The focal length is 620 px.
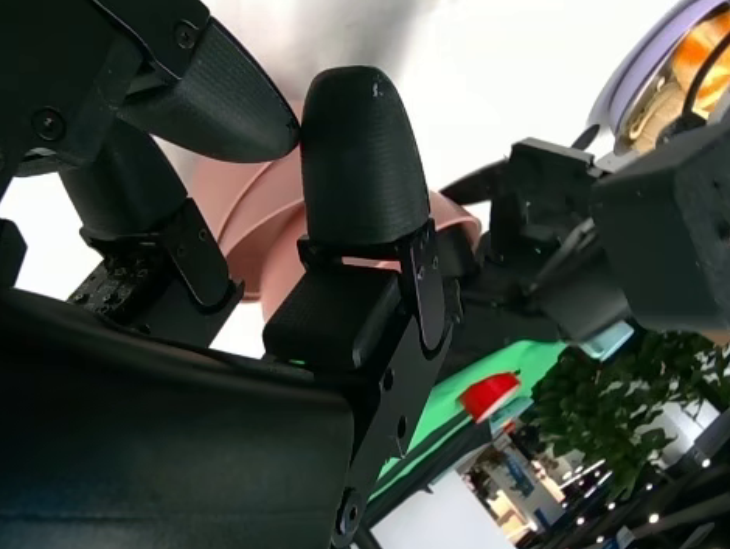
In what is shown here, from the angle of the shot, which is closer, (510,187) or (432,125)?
(510,187)

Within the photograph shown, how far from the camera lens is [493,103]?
0.510 metres

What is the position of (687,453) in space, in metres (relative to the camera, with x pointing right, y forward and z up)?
(2.614, 4.960, -1.450)

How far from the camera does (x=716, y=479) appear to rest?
16.077 feet

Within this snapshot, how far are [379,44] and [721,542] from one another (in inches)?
223.55

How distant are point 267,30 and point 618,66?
469mm

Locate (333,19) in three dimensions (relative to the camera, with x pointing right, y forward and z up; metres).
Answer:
(-0.017, 0.316, 0.134)

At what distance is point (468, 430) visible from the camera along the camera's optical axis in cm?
138.5

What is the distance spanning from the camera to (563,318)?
28.8cm

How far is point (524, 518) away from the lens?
4.752 meters

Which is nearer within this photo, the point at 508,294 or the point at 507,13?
the point at 508,294

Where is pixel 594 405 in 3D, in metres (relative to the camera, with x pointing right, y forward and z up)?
(1.365, 3.658, -0.777)

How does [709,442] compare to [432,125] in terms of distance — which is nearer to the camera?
[432,125]

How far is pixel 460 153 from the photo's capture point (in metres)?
0.544

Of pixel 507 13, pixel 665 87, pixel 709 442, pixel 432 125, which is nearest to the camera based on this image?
pixel 507 13

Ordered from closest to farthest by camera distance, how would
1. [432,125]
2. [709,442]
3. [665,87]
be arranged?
[432,125]
[665,87]
[709,442]

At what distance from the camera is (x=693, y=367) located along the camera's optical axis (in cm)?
368.8

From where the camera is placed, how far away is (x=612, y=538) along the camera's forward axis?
502.6 cm

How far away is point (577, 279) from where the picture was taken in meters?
0.281

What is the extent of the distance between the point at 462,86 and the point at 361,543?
654 millimetres

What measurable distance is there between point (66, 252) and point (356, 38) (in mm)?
193

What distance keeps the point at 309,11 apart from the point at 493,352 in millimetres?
727

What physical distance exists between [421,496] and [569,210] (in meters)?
2.078
